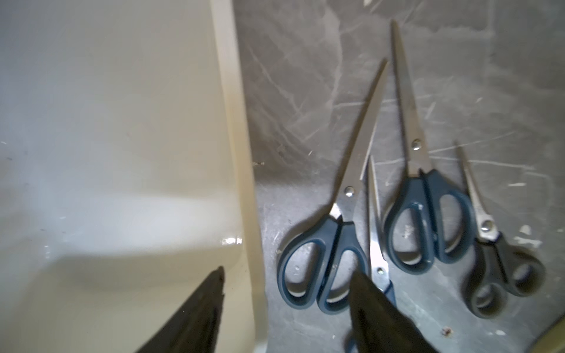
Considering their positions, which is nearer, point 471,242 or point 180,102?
point 180,102

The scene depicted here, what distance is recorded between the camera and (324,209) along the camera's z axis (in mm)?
142

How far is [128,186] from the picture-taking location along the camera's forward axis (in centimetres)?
13.1

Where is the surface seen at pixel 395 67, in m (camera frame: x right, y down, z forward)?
(0.070, -0.061, 0.123)

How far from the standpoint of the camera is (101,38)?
11.3cm

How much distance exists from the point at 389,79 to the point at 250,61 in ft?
0.286

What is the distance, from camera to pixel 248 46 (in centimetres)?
11.7

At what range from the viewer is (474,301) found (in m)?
0.155

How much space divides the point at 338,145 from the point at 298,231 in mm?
64

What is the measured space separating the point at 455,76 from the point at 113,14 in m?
0.208

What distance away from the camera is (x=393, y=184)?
0.461 feet

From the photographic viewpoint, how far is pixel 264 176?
13.4 cm

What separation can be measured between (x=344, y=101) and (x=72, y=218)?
196 millimetres

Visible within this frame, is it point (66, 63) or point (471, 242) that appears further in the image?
point (471, 242)

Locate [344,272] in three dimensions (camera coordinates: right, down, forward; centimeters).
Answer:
(4.7, 7.4, 15.4)

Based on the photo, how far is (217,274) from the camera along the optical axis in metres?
0.090

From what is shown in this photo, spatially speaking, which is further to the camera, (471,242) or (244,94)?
(471,242)
